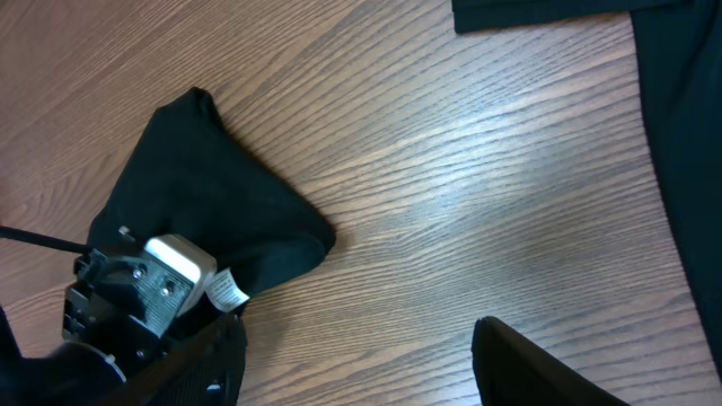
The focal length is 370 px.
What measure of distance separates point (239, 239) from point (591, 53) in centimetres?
32.1

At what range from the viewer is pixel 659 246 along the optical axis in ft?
0.79

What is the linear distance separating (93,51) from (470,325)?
1.649 ft

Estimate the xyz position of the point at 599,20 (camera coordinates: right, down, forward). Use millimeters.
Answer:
(163, -122, 244)

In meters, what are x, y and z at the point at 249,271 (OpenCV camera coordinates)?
(-0.094, 0.061, 0.319)

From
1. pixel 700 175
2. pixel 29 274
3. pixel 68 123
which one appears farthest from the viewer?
pixel 29 274

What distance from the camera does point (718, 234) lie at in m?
0.23

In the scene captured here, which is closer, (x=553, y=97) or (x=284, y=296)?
(x=553, y=97)

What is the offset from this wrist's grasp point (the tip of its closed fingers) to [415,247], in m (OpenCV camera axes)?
(0.048, 0.003, 0.208)

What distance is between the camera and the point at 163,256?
0.24 meters

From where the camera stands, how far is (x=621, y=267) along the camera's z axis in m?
0.25

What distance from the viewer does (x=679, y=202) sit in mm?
232

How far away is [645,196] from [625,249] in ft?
0.12

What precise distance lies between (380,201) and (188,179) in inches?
7.82

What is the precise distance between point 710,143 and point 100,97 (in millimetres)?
561

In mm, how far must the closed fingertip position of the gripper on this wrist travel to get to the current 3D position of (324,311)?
256

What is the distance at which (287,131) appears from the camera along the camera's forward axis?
1.108 feet

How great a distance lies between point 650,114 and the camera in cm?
23.5

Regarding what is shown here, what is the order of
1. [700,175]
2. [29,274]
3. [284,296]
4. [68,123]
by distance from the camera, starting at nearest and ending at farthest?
[700,175] < [284,296] < [68,123] < [29,274]

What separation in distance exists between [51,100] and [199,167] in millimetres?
266

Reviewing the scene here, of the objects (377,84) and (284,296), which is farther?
(284,296)

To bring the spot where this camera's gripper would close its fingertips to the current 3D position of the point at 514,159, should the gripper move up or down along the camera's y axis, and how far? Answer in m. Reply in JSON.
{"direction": "up", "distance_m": 0.066}

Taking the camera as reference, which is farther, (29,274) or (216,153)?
(29,274)

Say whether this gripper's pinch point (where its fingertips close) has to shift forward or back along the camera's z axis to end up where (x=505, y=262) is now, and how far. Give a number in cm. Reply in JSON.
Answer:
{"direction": "forward", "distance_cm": 18.3}

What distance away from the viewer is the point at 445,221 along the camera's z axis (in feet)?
0.96

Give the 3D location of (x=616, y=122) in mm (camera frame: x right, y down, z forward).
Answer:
(175, -53, 245)

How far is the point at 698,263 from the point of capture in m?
0.23
